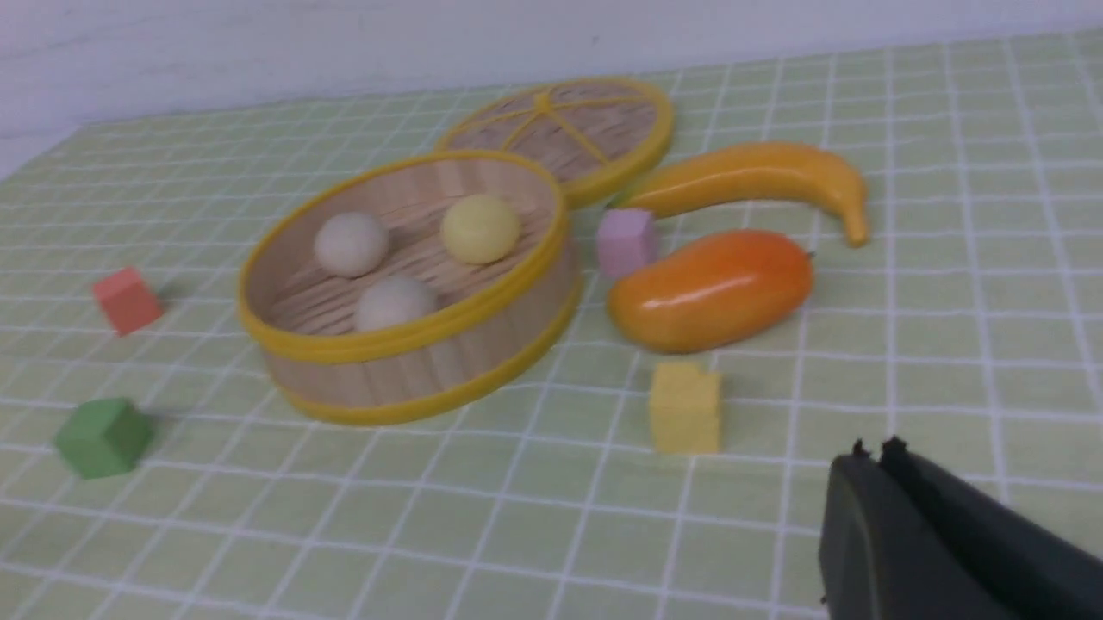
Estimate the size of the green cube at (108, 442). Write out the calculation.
Real span ≈ 5.4 cm
Opposite edges: (75, 410), (134, 467)
Span in the image = √((134 - 75)² + (467 - 410)²) = 82 px
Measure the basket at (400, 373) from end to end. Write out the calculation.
Real span ≈ 20.7 cm
Opposite edges: (263, 356), (568, 220)
Span in the image = √((568 - 263)² + (356 - 220)²) = 334 px
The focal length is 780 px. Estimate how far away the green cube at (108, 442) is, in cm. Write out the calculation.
Depth = focal length × real span / span in the image = 780 × 5.4 / 82 = 51.4 cm
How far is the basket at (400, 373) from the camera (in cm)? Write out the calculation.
Depth = focal length × real span / span in the image = 780 × 20.7 / 334 = 48.3 cm
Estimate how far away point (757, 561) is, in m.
0.360
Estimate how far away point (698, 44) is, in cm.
79.6
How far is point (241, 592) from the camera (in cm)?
40.8
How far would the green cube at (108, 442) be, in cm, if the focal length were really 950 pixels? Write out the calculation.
Depth = focal length × real span / span in the image = 950 × 5.4 / 82 = 62.6 cm
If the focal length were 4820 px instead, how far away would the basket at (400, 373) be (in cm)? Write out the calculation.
Depth = focal length × real span / span in the image = 4820 × 20.7 / 334 = 298.7 cm
